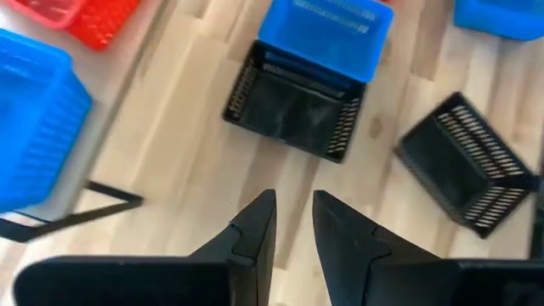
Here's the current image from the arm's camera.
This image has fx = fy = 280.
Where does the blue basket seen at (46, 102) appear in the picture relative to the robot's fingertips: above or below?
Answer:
above
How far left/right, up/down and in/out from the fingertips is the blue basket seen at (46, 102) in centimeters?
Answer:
left 15 cm, up 3 cm, forward 7 cm
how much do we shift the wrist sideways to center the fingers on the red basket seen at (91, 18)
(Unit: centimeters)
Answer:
left 14 cm
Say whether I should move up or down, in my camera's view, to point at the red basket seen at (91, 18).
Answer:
up
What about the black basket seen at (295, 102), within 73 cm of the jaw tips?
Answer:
yes
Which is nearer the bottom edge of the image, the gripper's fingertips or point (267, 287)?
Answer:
point (267, 287)
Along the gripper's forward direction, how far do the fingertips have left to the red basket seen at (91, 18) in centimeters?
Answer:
12 cm
